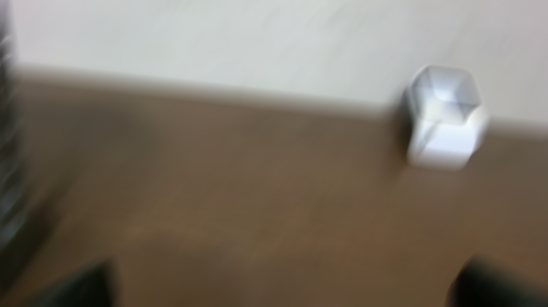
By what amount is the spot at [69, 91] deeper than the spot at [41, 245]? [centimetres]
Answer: Estimated 25.2 cm.
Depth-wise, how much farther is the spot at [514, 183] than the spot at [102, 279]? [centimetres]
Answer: 36.0 cm.
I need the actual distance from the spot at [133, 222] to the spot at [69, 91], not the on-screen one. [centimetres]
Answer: roughly 32.6 cm
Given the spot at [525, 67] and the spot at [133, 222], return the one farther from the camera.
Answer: The spot at [525, 67] is the more distant one.
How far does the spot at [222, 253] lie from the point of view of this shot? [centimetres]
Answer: 31.0 cm from the camera.
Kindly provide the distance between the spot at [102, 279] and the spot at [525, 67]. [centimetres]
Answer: Roughly 67.0 cm.
